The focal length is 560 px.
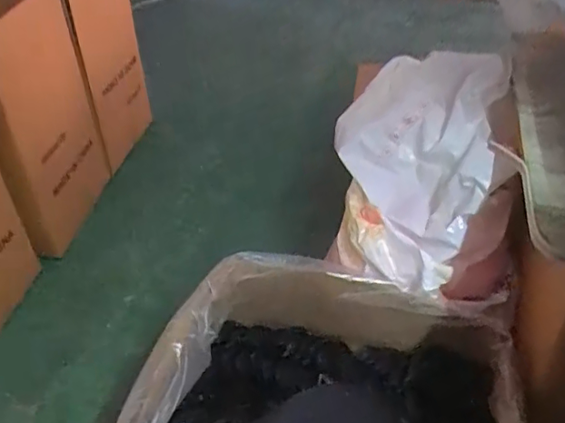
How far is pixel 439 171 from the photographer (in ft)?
3.379

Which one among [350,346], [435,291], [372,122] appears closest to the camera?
[435,291]

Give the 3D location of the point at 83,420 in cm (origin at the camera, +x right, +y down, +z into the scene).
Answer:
(-43.8, 46.0, 122.6)

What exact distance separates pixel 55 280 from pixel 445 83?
3.760 ft

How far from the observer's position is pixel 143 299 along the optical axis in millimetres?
1583

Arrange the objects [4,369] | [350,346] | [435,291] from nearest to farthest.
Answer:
[435,291], [350,346], [4,369]

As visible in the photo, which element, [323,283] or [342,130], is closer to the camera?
[323,283]

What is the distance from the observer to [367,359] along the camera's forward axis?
3.253ft

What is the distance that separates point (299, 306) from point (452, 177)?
35.3 cm

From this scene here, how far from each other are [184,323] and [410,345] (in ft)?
1.298

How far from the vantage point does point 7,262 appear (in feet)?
4.529

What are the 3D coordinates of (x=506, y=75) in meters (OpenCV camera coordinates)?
(0.406, -0.246, 1.011)

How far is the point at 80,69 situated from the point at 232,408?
0.895 m

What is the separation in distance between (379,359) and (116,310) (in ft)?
2.682

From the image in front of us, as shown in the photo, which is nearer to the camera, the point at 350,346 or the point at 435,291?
the point at 435,291

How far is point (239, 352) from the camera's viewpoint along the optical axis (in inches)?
39.73

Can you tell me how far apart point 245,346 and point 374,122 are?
1.629 feet

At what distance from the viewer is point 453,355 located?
92.5cm

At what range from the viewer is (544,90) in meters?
0.917

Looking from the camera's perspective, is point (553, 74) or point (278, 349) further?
point (278, 349)

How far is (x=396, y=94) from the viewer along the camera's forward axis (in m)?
1.088

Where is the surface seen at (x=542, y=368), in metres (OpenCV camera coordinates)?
(0.360, 0.218, 0.773)

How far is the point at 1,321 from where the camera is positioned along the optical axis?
1405 millimetres
